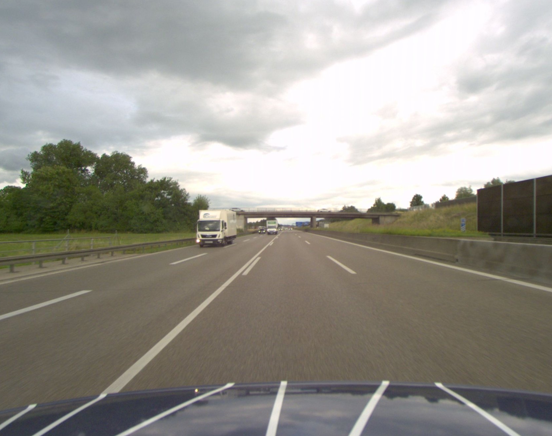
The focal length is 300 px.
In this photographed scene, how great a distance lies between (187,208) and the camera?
77718 mm

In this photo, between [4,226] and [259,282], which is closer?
[259,282]

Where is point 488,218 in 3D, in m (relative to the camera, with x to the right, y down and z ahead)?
(28.88, 0.10, 40.10)

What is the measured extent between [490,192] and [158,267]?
142 feet

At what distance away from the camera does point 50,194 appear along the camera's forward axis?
69.5 metres

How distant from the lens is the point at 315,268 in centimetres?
1208

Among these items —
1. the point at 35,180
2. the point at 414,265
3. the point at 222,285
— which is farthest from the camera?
the point at 35,180

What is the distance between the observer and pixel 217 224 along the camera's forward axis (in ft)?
91.7

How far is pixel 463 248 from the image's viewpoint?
1086 cm

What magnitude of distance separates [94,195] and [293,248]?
7136 centimetres

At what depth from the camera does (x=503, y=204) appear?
37.3m

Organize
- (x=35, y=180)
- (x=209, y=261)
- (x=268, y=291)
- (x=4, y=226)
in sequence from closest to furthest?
(x=268, y=291) < (x=209, y=261) < (x=4, y=226) < (x=35, y=180)

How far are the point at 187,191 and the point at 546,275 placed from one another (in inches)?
3109

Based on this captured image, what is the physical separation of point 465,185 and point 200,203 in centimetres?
6430

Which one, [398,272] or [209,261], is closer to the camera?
[398,272]

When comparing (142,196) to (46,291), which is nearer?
(46,291)

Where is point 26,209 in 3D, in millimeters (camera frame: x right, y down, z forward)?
(-57130, -1898, 70920)

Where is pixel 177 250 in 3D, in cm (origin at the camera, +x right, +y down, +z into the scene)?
(-792, 267, 2434)

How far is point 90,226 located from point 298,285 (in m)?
79.3

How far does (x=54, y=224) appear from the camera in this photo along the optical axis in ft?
236

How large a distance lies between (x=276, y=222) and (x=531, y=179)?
48.4 m

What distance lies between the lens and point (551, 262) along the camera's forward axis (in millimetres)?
7142

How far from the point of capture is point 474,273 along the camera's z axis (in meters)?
9.62
